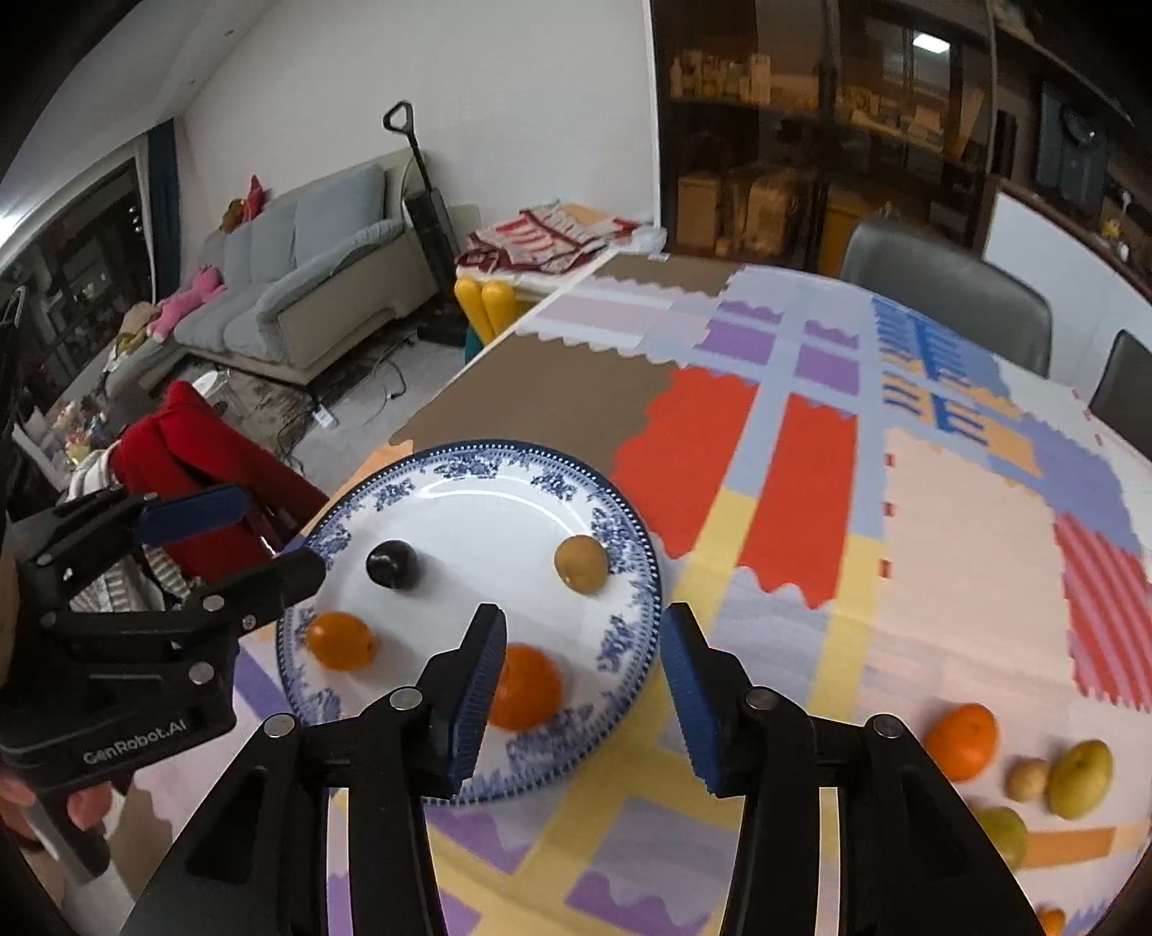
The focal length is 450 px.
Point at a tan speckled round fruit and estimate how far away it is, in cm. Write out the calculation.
Pixel: (582, 560)
Endpoints: (562, 542), (604, 584)
Span in pixels = sqrt((604 - 562)**2 + (584 - 542)**2) = 59 px
True span ~ 2.9 cm
Distance from the camera = focal length * true span / span in pixels = 450 * 2.9 / 59 = 22.1 cm
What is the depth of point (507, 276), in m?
1.095
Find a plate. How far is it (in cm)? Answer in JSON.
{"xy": [486, 511], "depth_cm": 26.1}
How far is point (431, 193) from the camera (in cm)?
137.7
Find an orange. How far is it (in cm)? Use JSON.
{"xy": [525, 700], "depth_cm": 16.3}
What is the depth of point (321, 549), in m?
0.241
